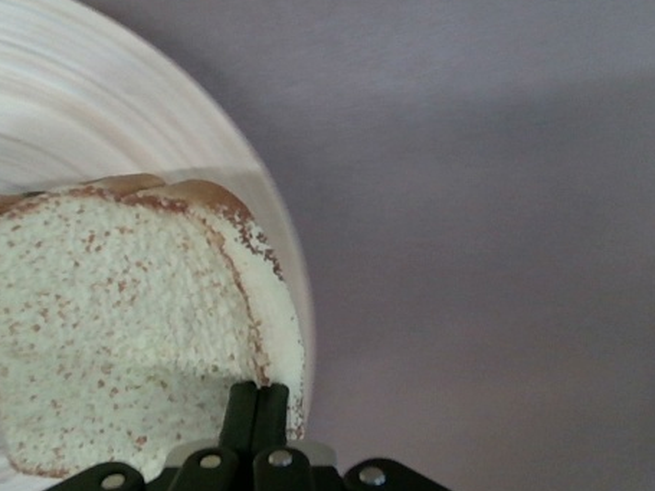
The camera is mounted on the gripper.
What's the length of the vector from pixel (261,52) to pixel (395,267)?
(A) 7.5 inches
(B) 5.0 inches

(B)

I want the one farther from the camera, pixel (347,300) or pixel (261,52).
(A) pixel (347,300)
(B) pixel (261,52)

(A)

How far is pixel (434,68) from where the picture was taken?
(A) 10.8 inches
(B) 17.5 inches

(A)

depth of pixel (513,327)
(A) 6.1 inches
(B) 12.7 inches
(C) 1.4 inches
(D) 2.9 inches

(B)

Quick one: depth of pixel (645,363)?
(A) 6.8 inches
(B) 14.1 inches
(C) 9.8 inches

(B)

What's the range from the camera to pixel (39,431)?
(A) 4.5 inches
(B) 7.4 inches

(B)

